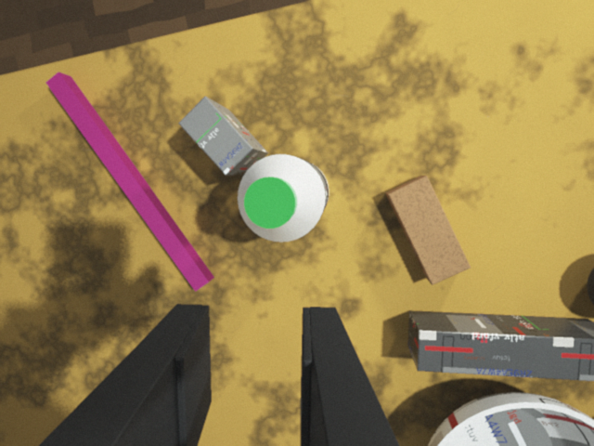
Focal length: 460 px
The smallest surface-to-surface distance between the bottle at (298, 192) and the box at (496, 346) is 12 cm.
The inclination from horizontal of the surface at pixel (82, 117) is 0°.
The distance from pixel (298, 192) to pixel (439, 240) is 16 cm.
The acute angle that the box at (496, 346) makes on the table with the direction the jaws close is 0°.
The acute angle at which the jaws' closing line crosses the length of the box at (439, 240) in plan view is 62°.
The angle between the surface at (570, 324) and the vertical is 0°.
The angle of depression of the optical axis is 82°.
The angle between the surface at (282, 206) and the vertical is 90°.
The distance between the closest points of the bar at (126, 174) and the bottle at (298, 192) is 8 cm.
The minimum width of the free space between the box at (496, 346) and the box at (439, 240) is 3 cm.
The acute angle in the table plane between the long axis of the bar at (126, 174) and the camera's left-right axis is 55°.
